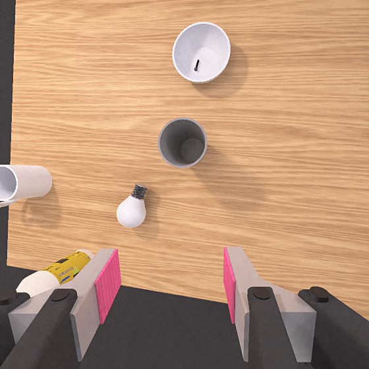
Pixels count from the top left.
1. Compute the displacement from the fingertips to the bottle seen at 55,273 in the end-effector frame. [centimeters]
Left 21 centimetres, down 18 centimetres, forward 25 centimetres.
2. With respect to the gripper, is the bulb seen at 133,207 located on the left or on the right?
Left.
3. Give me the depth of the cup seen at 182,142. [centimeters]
44 centimetres.
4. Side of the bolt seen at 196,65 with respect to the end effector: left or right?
Right.
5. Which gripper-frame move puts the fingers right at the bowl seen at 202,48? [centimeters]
Right 3 centimetres, up 19 centimetres, forward 39 centimetres.
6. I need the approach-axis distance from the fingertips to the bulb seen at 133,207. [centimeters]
31 centimetres.
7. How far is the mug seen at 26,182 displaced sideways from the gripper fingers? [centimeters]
Left 30 centimetres.
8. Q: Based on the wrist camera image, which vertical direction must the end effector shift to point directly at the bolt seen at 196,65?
Up.
